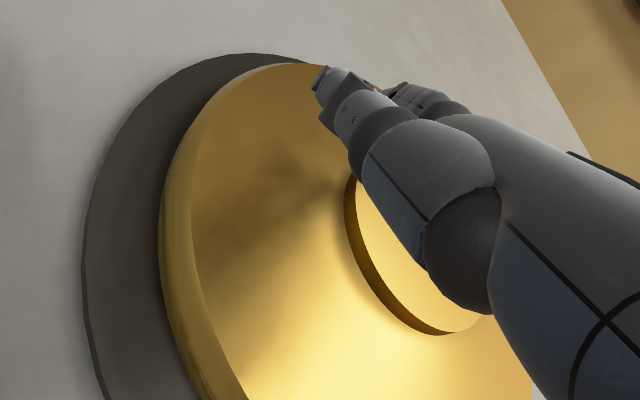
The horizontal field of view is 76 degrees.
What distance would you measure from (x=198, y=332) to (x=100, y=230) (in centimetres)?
5.9

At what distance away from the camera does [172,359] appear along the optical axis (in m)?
0.157

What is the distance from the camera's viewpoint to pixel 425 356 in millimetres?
195

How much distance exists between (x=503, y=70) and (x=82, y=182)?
2.177ft

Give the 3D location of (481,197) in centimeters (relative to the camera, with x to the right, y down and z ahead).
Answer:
(2.8, 0.0, 7.2)

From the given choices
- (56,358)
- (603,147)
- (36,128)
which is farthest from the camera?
(603,147)

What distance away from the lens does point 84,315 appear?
15.2cm

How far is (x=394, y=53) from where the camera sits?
16.92 inches

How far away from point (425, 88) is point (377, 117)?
3.7 centimetres

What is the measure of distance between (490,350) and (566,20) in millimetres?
1373

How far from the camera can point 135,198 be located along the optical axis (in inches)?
6.94

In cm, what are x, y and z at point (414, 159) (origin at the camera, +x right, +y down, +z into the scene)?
(1.9, -0.8, 8.4)

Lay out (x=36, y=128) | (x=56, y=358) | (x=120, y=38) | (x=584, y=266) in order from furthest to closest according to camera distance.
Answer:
(x=120, y=38) → (x=36, y=128) → (x=56, y=358) → (x=584, y=266)

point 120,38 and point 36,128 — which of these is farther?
point 120,38

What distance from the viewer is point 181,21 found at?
254 mm

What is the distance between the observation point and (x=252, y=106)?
205mm

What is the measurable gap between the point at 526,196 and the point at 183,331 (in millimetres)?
129

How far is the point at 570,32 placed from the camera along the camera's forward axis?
1251 mm

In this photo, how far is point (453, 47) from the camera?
55.8 centimetres

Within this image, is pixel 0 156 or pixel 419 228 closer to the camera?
pixel 419 228

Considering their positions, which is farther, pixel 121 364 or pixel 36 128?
pixel 36 128

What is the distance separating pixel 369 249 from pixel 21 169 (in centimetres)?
14.7

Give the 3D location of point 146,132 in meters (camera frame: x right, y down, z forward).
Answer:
(-0.082, -0.032, 0.194)
